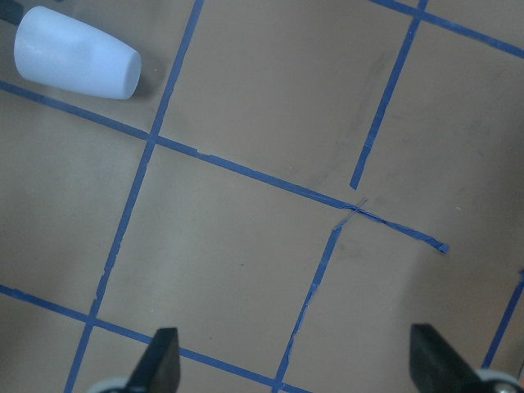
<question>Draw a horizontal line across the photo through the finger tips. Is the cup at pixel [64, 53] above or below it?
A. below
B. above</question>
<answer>B</answer>
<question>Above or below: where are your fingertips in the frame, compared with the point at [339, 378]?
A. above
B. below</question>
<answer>A</answer>
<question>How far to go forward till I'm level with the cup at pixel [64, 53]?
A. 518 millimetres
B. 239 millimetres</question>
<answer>B</answer>
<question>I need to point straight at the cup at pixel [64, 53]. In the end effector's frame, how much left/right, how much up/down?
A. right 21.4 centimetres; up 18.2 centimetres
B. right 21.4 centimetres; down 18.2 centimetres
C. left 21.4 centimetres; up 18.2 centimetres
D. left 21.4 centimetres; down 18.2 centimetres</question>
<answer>C</answer>
